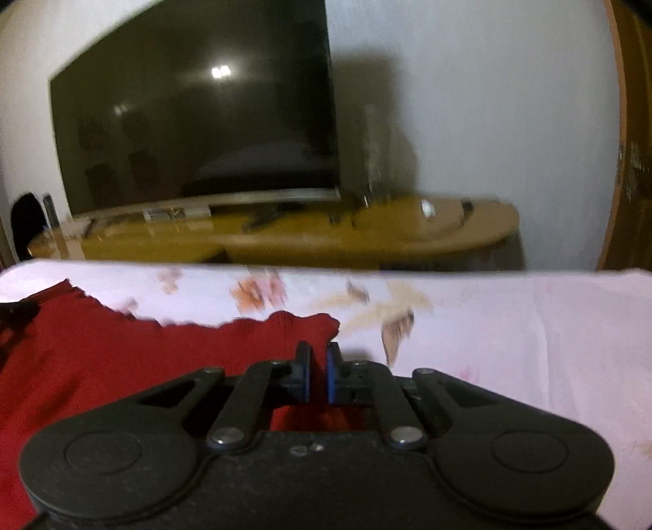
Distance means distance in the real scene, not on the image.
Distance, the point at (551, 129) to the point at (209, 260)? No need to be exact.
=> 1057 mm
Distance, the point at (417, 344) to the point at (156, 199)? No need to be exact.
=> 903 mm
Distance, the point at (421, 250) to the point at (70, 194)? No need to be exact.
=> 1305 mm
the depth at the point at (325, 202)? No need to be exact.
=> 867 mm
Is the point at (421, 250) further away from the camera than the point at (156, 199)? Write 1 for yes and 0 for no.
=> 0
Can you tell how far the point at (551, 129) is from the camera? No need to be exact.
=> 651 mm
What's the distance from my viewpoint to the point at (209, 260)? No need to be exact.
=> 655 mm
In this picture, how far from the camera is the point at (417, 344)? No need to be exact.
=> 233 mm
